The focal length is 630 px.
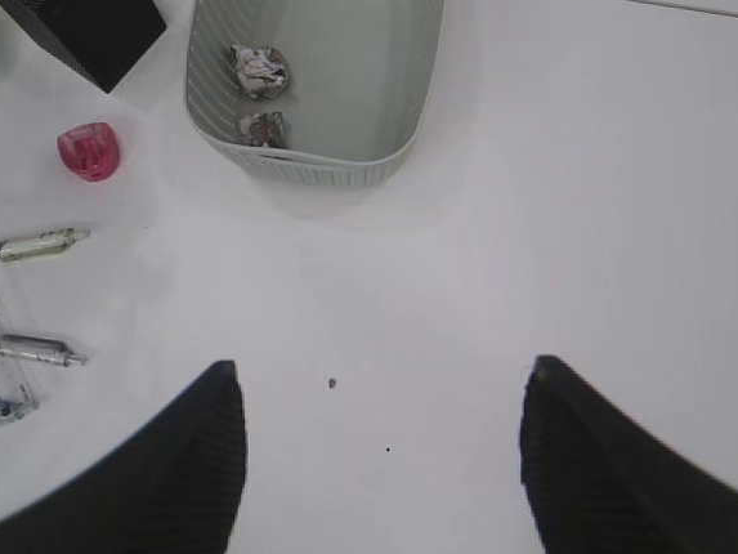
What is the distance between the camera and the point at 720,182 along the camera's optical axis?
0.47 m

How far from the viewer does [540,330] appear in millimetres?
452

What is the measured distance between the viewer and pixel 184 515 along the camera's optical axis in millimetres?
88

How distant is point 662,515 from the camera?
0.07 metres

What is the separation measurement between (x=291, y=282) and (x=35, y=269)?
182mm

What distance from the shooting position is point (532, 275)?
0.46m

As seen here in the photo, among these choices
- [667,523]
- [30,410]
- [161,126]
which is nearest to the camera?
[667,523]

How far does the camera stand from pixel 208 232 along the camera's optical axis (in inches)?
18.38

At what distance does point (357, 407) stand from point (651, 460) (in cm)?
37.1

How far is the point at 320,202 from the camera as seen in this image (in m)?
0.47

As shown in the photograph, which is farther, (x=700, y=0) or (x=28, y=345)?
(x=700, y=0)

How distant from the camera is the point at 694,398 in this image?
443 mm

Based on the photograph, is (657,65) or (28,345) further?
(657,65)

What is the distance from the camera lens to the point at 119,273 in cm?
46.2

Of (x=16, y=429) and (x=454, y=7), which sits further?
(x=454, y=7)

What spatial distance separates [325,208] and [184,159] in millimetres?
112

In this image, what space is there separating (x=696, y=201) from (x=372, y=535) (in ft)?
1.09

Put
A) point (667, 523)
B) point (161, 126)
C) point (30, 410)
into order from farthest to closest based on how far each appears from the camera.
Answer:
point (161, 126)
point (30, 410)
point (667, 523)

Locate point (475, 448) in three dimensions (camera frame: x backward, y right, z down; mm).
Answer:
(-438, 73, 117)

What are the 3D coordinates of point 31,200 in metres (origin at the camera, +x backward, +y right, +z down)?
(-0.471, -0.246, -0.056)

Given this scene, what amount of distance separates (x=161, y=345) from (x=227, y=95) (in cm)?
18.4

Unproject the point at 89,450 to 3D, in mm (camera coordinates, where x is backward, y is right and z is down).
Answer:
(-441, -187, 116)

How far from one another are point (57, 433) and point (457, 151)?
0.34m
